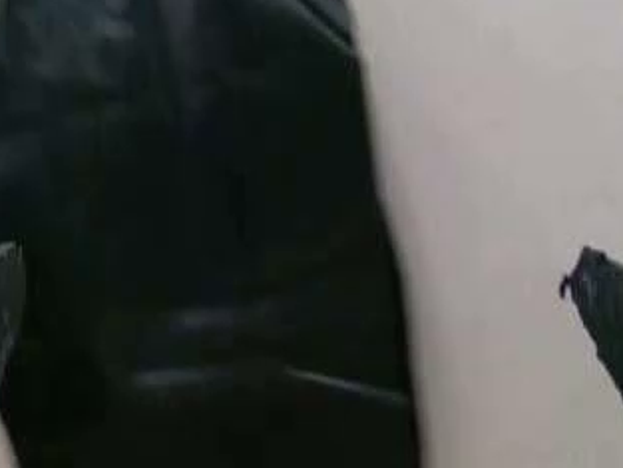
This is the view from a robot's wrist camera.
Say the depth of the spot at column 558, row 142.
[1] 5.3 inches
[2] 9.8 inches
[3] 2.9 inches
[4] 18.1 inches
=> [4] 18.1 inches
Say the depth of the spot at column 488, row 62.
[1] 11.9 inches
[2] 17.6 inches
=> [2] 17.6 inches
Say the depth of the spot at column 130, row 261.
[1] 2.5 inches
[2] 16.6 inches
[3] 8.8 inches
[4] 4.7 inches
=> [2] 16.6 inches
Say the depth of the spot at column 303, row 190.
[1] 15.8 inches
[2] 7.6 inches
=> [1] 15.8 inches
